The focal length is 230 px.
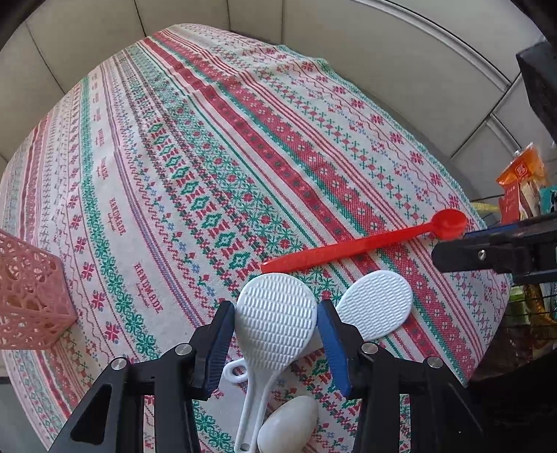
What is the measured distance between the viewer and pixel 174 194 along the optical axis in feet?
0.551

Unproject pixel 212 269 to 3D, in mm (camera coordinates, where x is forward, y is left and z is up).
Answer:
(148, 45, -29)

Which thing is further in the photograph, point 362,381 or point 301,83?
point 301,83

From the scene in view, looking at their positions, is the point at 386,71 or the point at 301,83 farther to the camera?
the point at 386,71

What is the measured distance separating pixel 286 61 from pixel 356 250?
0.247 metres

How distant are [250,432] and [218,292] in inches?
3.80

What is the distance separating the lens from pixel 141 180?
17.2 cm

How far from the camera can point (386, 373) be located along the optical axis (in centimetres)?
5.7

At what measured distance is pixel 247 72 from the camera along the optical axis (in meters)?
0.222

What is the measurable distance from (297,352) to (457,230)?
0.565ft

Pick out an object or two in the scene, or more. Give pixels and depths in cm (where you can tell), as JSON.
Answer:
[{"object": "patterned tablecloth", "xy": [202, 154], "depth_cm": 18.2}, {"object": "red plastic spoon", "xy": [368, 243], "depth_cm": 15.4}, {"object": "white spoon", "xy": [287, 428], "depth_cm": 9.6}, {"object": "white rice paddle", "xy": [272, 328], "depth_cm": 11.3}, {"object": "pink lattice utensil holder", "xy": [21, 295]}]

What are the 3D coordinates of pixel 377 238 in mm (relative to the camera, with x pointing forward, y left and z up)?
(154, -72, -8)

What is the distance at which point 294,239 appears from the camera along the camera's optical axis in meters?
0.158

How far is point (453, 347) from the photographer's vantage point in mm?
128

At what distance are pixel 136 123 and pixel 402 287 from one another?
31.1 centimetres

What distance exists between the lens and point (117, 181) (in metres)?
0.173

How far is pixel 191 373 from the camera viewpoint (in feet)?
0.208

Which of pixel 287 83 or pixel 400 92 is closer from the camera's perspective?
pixel 287 83
